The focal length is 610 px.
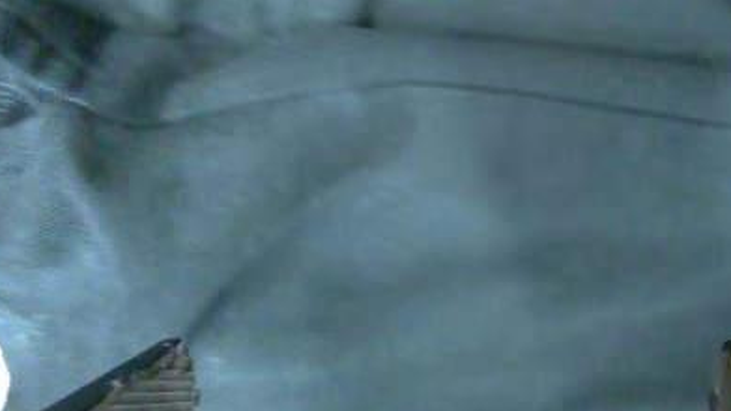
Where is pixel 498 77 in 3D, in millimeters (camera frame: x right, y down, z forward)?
(35, -34, 156)

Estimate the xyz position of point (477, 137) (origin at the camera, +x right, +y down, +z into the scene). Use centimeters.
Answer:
(3.1, -1.9, 16.3)

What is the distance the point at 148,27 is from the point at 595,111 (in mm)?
117

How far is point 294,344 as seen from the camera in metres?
0.19

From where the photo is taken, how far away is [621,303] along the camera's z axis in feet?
0.61

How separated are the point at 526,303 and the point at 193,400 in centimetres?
11.1

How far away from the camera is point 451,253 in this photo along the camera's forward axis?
0.18 meters

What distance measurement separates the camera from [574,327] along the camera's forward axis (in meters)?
0.19

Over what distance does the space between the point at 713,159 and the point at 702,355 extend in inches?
2.82

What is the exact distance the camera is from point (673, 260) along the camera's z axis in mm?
180

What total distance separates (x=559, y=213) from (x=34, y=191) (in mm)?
138

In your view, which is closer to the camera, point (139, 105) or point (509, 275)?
point (139, 105)

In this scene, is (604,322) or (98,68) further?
(604,322)

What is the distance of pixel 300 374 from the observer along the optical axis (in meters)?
0.19

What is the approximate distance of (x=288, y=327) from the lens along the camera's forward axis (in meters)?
0.18

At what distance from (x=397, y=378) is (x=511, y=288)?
45 millimetres

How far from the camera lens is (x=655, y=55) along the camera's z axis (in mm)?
156

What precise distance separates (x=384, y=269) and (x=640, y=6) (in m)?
0.10

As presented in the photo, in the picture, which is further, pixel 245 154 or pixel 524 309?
pixel 524 309

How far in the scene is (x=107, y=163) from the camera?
16.2 cm

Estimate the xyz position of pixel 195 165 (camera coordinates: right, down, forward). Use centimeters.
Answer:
(-4.3, -1.1, 16.4)
